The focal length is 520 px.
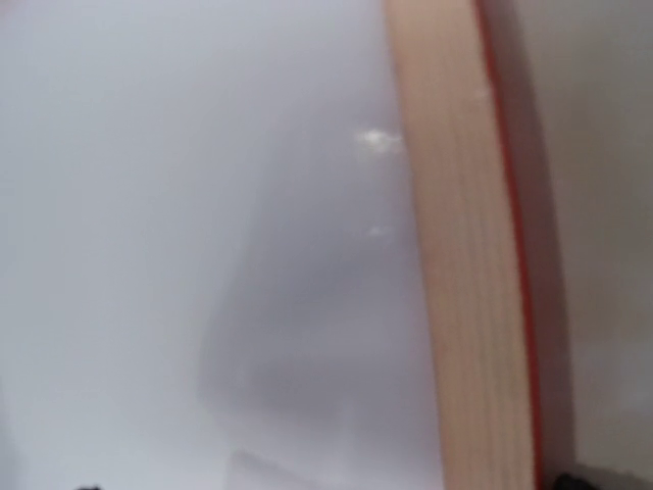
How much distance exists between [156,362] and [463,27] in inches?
4.55

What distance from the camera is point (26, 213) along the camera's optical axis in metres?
0.17

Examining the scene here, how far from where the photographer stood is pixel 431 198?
103 millimetres

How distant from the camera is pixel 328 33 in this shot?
11.4 centimetres

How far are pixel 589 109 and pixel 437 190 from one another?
33 millimetres

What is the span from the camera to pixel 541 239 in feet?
0.31

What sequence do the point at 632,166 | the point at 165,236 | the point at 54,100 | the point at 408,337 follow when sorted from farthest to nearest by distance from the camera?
the point at 54,100
the point at 165,236
the point at 408,337
the point at 632,166

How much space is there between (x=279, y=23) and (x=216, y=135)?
0.104ft

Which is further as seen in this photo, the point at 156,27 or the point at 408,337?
the point at 156,27

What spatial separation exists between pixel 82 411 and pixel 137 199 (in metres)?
0.07

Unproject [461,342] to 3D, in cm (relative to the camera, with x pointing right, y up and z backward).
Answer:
(2.8, -1.9, -10.2)

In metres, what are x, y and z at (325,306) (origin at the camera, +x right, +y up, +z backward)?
(0.001, -0.014, -0.116)

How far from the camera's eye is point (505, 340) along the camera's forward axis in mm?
97

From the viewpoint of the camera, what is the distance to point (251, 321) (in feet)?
0.41

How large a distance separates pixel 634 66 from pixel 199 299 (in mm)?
112

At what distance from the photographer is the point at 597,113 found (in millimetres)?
89

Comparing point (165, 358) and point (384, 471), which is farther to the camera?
point (165, 358)

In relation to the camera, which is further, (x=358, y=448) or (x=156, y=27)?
(x=156, y=27)

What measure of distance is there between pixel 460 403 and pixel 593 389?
26 millimetres

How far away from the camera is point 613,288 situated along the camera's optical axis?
0.292 feet

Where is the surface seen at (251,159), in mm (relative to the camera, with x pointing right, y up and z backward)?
(-17, 21, -124)

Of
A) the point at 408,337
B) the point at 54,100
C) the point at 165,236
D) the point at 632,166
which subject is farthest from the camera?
the point at 54,100

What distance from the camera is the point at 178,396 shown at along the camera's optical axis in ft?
0.45
